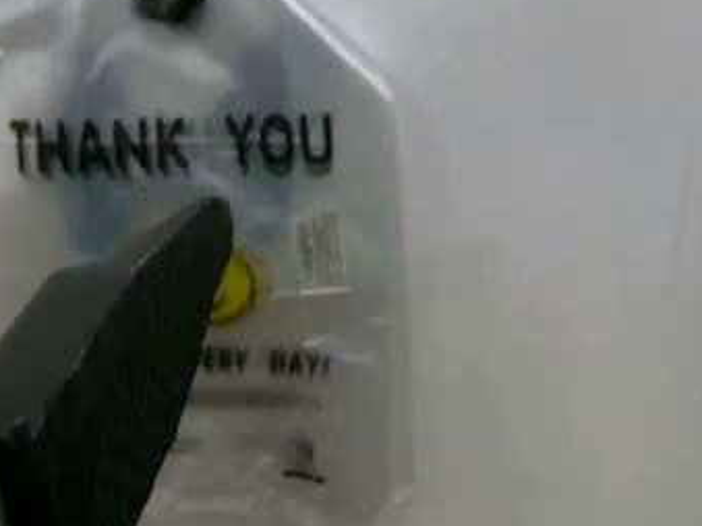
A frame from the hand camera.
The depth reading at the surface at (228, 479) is 23.5 in.
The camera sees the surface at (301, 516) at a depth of 23.4 in.
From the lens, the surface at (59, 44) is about 20.2 in away.
